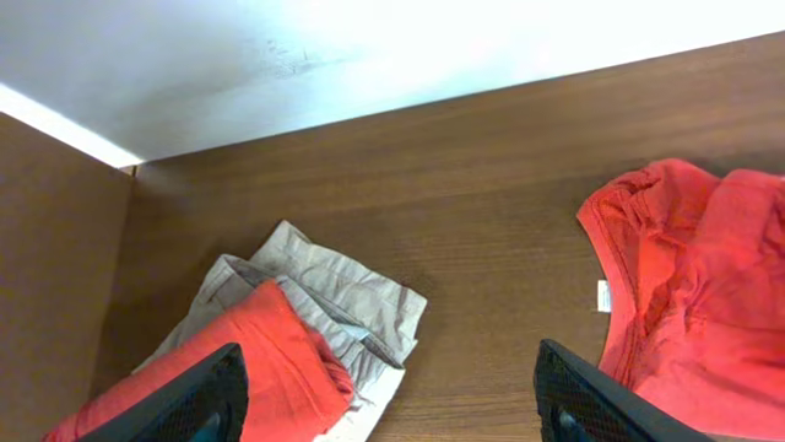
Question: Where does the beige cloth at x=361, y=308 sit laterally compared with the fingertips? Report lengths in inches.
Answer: Just about 1.6in to the left.

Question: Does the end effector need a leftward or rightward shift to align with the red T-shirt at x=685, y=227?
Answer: Hmm, right.

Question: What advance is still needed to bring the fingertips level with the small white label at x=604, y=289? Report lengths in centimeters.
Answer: 28.5cm or so.

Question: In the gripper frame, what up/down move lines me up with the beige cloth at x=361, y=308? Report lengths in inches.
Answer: Shift 9.2in down.

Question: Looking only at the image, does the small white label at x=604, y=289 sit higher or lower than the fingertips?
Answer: The small white label at x=604, y=289 is higher in the image.

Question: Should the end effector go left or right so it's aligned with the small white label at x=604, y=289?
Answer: The answer is right.

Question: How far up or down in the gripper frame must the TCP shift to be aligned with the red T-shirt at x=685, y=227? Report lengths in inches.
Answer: It's 4.3in down.

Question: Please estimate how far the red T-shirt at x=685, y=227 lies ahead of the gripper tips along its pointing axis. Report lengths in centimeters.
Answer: 28.5cm more.

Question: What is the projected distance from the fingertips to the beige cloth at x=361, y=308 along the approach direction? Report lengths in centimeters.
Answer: The beige cloth at x=361, y=308: 31.6cm.

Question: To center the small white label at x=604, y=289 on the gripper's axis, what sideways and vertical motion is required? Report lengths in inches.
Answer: Move 9.0in to the right and 7.2in down.

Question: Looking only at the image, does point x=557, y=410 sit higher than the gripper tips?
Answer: No.

